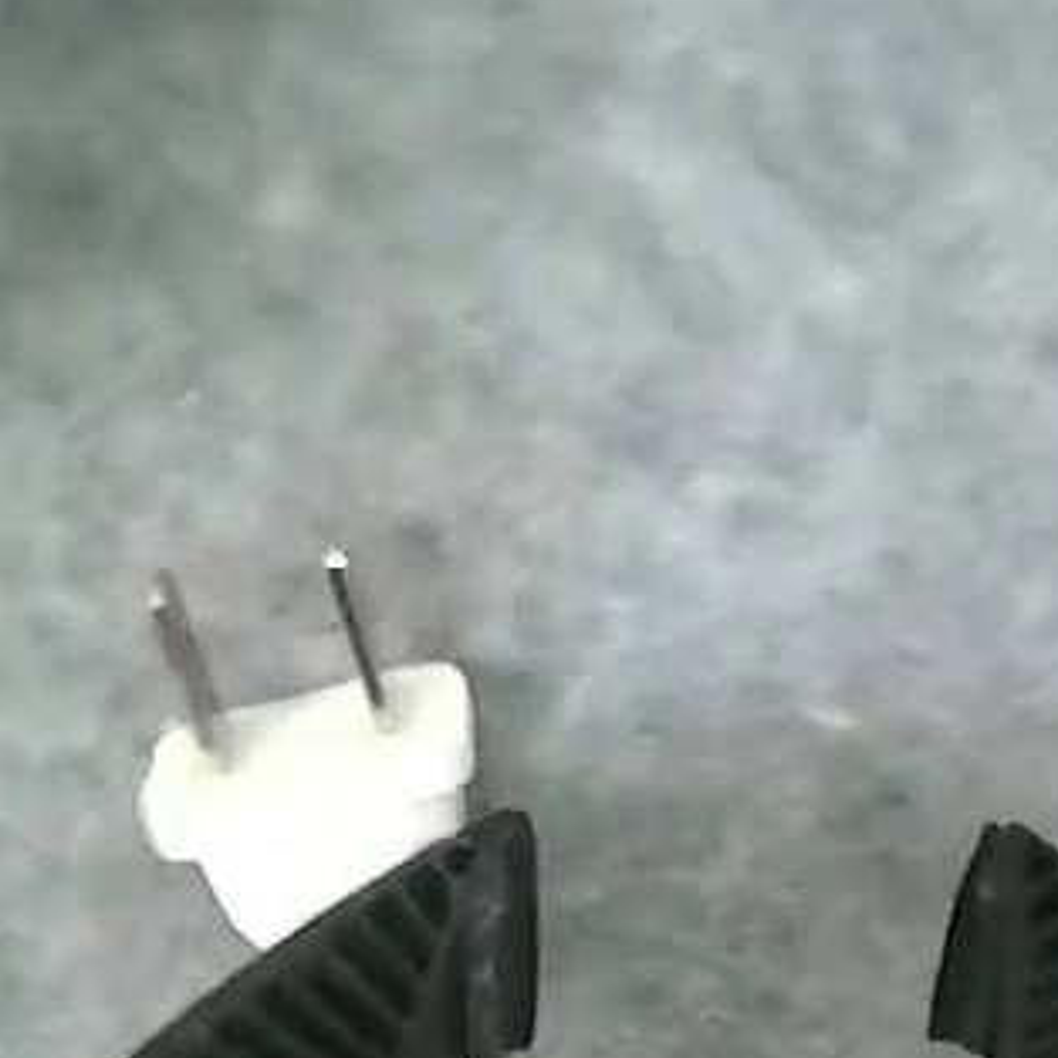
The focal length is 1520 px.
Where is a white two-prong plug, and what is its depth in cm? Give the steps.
Location: (292, 799)
Opposite edges: (152, 768), (470, 730)
Span in pixels = √((470 − 152)² + (768 − 730)²) = 320 px
Real span ≈ 2.5 cm
Depth = focal length × real span ÷ span in pixels = 1520 × 2.5 ÷ 320 = 11.9 cm
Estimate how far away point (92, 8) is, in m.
0.102
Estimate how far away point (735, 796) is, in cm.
12.6
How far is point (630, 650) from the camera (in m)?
0.121
